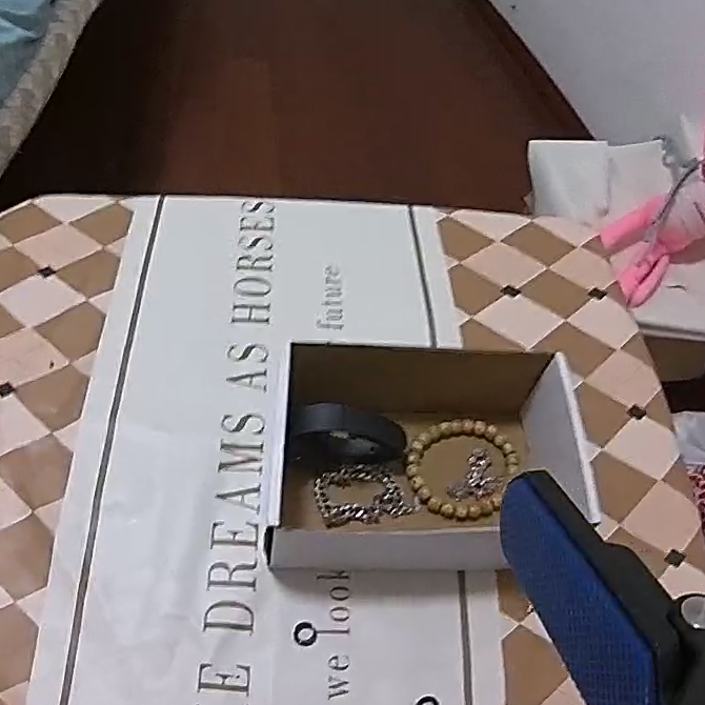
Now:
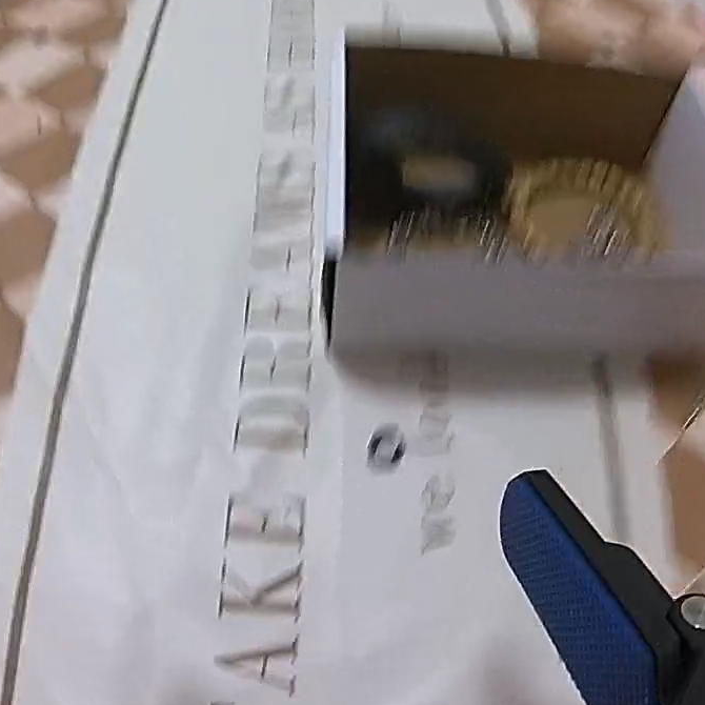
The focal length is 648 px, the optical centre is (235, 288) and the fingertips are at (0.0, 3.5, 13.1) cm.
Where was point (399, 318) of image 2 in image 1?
[316, 556]
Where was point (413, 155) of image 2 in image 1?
[335, 432]
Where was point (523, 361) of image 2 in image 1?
[406, 574]
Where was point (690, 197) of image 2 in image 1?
[547, 447]
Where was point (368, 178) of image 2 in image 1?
[302, 444]
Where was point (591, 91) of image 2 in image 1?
[480, 367]
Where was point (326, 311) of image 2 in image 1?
[266, 550]
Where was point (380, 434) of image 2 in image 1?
[301, 625]
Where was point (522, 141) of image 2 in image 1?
[422, 403]
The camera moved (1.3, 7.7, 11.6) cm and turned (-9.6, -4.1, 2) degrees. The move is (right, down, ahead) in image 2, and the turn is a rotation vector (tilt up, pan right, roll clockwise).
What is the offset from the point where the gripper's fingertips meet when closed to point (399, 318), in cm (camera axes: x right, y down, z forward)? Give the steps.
Match in image 1: (316, 556)
Lens distortion: too large to triangulate
Depth by eye ≈ 23.1 cm
Right of the camera ≈ 6.0 cm
Down from the camera ≈ 1.1 cm
From the fingertips = (right, down, depth) - fingertips = (6.0, 1.1, 23.1) - (0.0, 3.5, 13.1) = (6.0, -2.4, 10.0) cm
Between the fingers? no
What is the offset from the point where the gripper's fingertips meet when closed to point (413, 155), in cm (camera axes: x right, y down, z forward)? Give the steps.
Match in image 1: (335, 432)
Lens distortion: too large to triangulate
Depth by eye ≈ 25.6 cm
Right of the camera ≈ 7.3 cm
Down from the camera ≈ -5.5 cm
From the fingertips = (right, down, depth) - fingertips = (7.3, -5.5, 25.6) - (0.0, 3.5, 13.1) = (7.3, -9.0, 12.5) cm
Between the fingers? no
